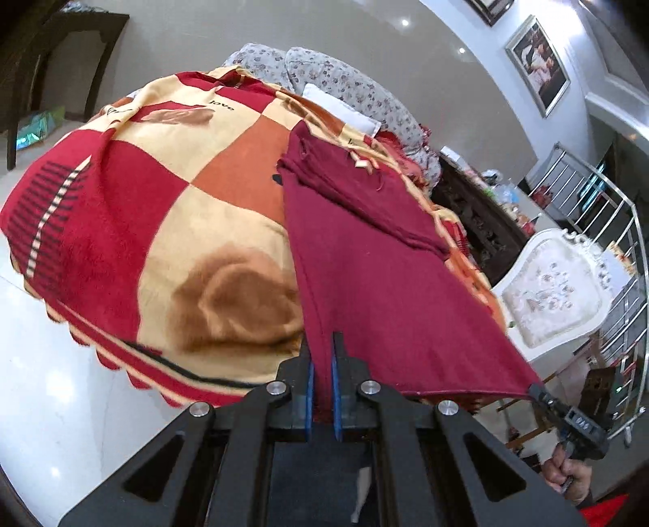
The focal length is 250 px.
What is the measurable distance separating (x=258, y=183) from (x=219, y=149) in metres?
0.074

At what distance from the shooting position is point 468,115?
4.418ft

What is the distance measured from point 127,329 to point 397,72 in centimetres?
173.9

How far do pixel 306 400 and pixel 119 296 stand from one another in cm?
12.8

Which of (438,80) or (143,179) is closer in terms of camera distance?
(143,179)

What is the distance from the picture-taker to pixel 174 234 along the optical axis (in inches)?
6.24

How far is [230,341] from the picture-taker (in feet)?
0.484

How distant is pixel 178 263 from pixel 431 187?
5.029ft

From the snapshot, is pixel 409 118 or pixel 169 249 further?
pixel 409 118

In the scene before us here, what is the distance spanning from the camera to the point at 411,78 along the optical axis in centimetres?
116.0

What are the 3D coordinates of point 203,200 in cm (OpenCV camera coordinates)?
(-11.0, -6.7, 20.3)

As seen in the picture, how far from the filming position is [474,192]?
127.3cm

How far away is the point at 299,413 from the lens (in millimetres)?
69

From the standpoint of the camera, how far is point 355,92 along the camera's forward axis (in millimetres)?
985

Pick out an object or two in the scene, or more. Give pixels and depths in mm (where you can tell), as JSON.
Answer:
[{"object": "blanket", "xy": [162, 203], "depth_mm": 166}, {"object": "maroon garment", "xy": [365, 260]}]

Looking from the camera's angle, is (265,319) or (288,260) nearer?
(265,319)

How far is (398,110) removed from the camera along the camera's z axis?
108.7cm

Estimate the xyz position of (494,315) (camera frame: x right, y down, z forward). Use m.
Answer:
(0.459, 0.113, 0.546)
